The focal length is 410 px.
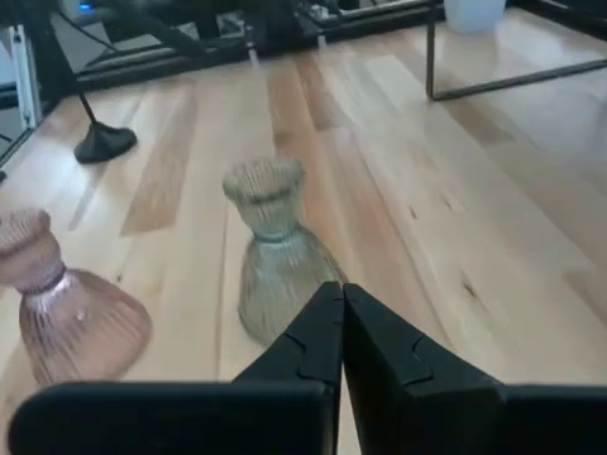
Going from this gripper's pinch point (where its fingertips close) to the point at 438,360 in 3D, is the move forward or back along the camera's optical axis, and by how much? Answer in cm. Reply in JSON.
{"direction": "back", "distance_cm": 4.5}

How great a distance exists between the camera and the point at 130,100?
22.63 inches

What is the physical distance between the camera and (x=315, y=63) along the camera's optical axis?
0.57 m

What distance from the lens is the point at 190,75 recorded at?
61.8cm

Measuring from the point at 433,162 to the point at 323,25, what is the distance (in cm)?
40.0

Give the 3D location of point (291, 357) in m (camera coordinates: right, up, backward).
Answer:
(-0.002, -0.021, -0.065)

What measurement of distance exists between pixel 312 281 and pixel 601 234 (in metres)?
0.18

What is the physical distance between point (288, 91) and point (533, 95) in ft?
0.87

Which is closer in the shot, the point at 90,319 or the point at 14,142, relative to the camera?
the point at 90,319

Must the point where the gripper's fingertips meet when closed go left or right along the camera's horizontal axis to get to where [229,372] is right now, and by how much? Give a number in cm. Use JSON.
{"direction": "left", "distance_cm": 4.9}

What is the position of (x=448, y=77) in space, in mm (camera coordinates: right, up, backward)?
(162, 168, -460)

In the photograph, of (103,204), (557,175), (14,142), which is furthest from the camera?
(14,142)

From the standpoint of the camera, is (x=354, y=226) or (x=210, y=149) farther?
(x=210, y=149)

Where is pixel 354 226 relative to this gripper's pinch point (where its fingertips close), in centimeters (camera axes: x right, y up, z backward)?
(2.5, 1.9, -17.9)

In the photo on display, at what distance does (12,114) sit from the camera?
603 millimetres

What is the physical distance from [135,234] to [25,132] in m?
0.34

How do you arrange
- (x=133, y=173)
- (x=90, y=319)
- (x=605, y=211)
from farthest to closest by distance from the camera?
(x=133, y=173)
(x=605, y=211)
(x=90, y=319)

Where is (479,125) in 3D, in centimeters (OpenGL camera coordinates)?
(15.9, 9.2, -37.0)

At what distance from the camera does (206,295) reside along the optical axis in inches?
10.20

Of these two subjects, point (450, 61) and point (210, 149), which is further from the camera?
point (450, 61)

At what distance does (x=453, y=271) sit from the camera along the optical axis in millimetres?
243

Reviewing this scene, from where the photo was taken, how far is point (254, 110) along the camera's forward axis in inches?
18.75

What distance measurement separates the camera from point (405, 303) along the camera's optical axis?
23.0cm

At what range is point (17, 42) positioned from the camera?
1.830 feet

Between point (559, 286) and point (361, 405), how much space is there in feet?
0.63

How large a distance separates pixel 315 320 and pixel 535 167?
0.964 feet

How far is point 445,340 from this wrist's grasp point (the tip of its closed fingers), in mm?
123
